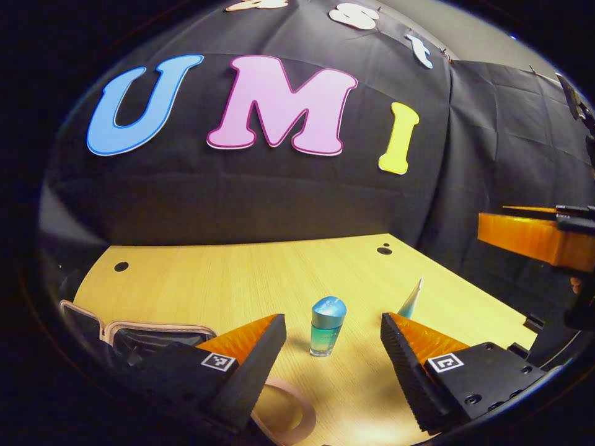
Q: Tell me how far into the scene the surface at (459, 327) sits, measured from the camera.
A: I'd estimate 275 mm.
Q: Tell me how far into the scene the surface at (342, 81) sits, measured from the camera.
A: I'd estimate 431 mm.
Q: Tell me how far into the scene the surface at (443, 114) sits, measured from the camera.
A: I'd estimate 605 mm.
Q: Tell me how far into the scene the surface at (307, 115) sits, measured from the camera.
A: I'd estimate 455 mm.
Q: Tell me how far into the scene the surface at (356, 350) sits, measured from the camera.
A: I'd estimate 264 mm.
Q: Tell me how far into the scene the surface at (377, 334) sits, measured from the camera.
A: I'd estimate 298 mm.
Q: Let me know the depth of the surface at (444, 328).
A: 285 mm or so.
